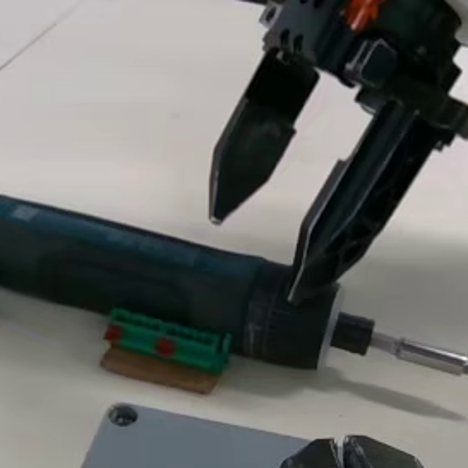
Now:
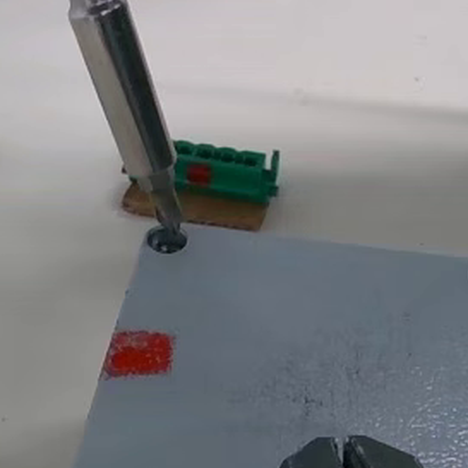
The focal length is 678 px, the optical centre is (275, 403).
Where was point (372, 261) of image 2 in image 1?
[274, 442]
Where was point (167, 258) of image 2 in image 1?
[122, 429]
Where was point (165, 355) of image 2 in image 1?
out of view
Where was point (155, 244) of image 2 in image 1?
[113, 417]
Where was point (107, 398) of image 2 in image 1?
out of view
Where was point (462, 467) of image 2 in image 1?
out of view
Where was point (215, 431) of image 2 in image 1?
out of view
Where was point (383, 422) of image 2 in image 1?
out of view
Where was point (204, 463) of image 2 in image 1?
out of view
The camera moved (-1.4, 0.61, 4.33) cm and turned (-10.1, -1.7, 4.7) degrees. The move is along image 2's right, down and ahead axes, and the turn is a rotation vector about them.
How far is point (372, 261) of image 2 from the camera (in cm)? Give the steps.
Match in image 1: (274, 442)
Lens distortion: small
With the camera's turn undone = (274, 442) rotated by (10.1, 1.7, -4.7) degrees = (292, 321)
Disparity in x = 292 - 372 = -80 px
Pixels from centre = 292 - 275 = 17 px
Depth = (focal length * move right - pixels from centre * move ahead) / disparity = (678 * (-1.4) - 17 * 4.33) / (-80) = (-949.2 - 73.61) / (-80) = -1022.81 / (-80) = 12.8 cm
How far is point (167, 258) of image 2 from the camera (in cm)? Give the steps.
Match in image 1: (122, 429)
Lens distortion: small
With the camera's turn undone = (122, 429) rotated by (10.1, 1.7, -4.7) degrees = (140, 321)
Disparity in y = 321 - 258 = 63 px
Pixels from centre = 321 - 403 = -82 px
Depth = (focal length * move down - pixels from centre * move ahead) / disparity = (678 * 0.61 - (-82) * 4.33) / 63 = (413.58 - (-355.06)) / 63 = 768.64 / 63 = 12.2 cm
